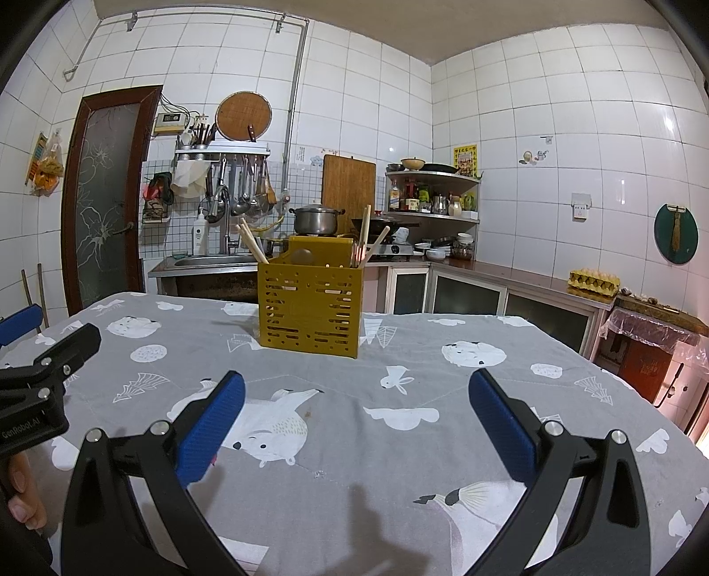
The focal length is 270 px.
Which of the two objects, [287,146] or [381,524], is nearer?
[381,524]

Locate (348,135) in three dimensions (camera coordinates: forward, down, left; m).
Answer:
(1.782, -1.146, 0.047)

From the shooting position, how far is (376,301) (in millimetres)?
1573

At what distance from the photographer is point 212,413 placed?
3.00 inches

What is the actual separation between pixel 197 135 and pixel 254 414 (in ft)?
5.382

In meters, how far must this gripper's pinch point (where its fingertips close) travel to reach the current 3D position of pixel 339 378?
0.209

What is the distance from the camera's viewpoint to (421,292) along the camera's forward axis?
1.665 metres

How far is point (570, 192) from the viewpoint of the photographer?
4.085ft

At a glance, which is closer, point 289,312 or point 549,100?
point 289,312

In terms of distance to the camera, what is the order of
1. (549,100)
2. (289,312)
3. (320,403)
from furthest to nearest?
(549,100), (289,312), (320,403)

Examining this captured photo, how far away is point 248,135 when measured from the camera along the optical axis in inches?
55.96

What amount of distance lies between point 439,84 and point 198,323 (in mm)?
2780

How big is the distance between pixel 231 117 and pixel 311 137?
571 mm

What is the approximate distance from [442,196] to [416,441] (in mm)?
1964

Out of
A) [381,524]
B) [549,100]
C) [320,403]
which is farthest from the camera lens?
[549,100]

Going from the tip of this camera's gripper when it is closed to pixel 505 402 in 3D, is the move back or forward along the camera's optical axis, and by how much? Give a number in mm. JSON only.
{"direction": "back", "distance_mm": 55}

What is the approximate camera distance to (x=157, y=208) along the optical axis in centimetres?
112.7

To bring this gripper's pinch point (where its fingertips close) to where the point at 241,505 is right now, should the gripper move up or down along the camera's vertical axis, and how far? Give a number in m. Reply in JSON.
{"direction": "down", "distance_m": 0.114}

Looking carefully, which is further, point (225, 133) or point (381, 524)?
point (225, 133)

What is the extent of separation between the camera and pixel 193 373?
0.293 m

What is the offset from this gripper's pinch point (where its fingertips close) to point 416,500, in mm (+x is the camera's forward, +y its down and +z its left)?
(23, 117, -43)

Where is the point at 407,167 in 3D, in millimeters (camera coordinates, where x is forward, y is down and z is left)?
(1884, -927, -392)

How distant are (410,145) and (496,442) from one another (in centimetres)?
244.0

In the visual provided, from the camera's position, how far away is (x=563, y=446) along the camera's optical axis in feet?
0.156

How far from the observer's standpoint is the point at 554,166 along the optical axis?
4.271 feet

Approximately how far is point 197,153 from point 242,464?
5.321 ft

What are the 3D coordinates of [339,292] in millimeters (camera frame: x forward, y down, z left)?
(372, 2, 21)
